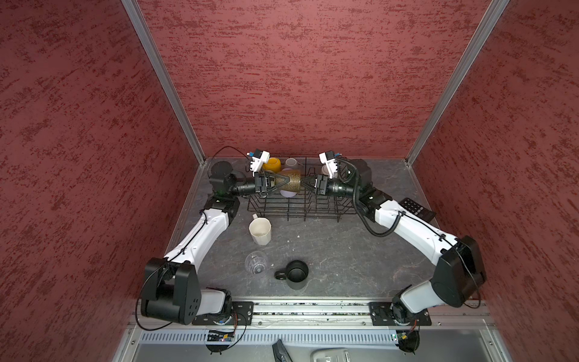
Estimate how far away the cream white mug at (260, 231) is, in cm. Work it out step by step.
Actual size ≈ 10.7 cm
Opposite edges: (260, 217), (260, 245)
Size in the image = 245 - 217 = 28 px
Focal length ≈ 220 px
Depth = focal length × actual size / size in the image = 220 × 10.7 / 28 = 84.1 cm
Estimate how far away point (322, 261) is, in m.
0.875
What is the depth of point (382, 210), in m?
0.572
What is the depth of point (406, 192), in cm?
110.5
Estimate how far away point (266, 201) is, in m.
1.037
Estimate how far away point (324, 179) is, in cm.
66.9
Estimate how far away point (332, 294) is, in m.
0.798
